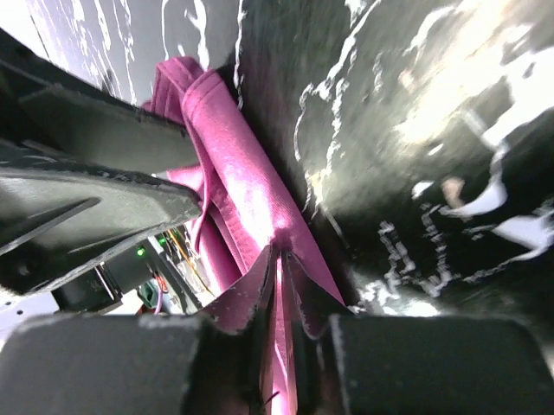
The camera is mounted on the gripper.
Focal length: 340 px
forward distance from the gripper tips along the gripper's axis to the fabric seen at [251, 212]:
8 millimeters.
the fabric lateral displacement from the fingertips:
10 millimeters left.
